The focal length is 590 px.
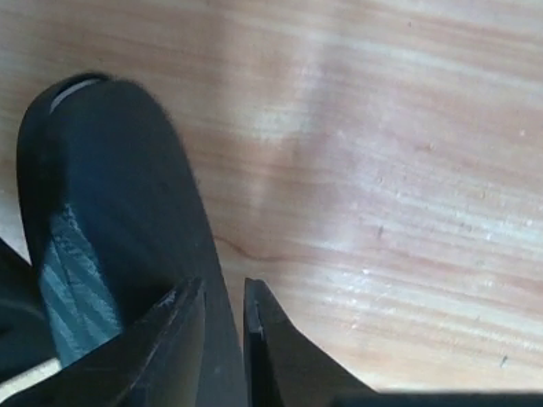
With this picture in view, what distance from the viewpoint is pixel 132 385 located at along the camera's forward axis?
3.14 inches

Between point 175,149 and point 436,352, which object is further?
point 436,352

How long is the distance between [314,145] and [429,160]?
0.120 ft

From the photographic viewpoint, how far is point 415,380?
0.217 m

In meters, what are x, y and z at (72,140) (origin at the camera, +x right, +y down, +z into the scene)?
(-0.047, -0.015, 0.136)

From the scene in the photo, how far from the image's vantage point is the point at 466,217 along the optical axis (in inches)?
7.66

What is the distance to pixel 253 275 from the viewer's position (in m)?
0.200

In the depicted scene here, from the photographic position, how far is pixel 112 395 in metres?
0.076

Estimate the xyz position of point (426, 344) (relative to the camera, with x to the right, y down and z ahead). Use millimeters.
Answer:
(55, 50, 211)

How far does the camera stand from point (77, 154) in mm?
137

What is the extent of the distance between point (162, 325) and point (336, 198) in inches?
3.75

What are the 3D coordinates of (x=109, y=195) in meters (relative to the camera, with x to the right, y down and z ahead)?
(-0.039, -0.002, 0.141)

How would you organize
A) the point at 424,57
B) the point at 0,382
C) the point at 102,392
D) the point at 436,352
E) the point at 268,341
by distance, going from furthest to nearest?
the point at 436,352 → the point at 424,57 → the point at 0,382 → the point at 268,341 → the point at 102,392

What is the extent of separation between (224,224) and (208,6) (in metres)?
0.068

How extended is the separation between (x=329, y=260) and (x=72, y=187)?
9.5 cm

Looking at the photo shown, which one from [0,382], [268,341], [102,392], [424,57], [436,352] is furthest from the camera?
[436,352]

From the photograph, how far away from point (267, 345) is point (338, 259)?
0.341 ft

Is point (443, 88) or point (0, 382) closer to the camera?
point (0, 382)

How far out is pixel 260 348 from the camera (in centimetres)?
9.8

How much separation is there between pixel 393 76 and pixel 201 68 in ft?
0.188

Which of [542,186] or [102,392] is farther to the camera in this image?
[542,186]

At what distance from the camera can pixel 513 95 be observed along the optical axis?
0.594 feet

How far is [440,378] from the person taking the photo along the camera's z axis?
0.710 feet
